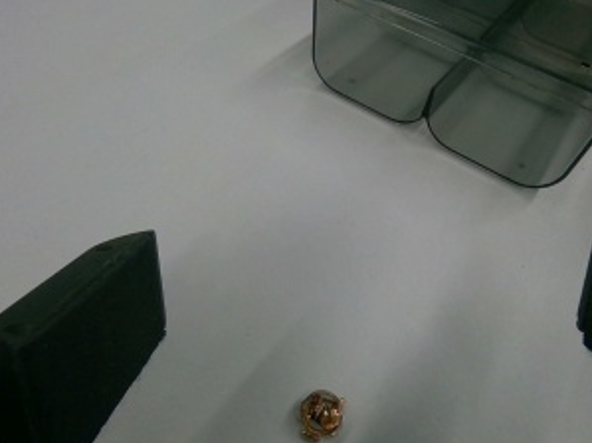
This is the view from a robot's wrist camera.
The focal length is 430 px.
What's the camera depth reading for the point at [214, 32]? In centimeters, please. -> around 23.9 cm
So which is further, the point at [418, 175] or the point at [167, 265]? -> the point at [418, 175]
what is distance of the point at [198, 238] to the camera
In centimeters, please. -> around 16.0 cm
Camera-to-point at [521, 260] range? In centimeters, please. -> around 15.6 cm
Estimate how far the point at [541, 228] lies from the point at [173, 353] in the physical scene. In centimeters, please. -> around 14.4 cm
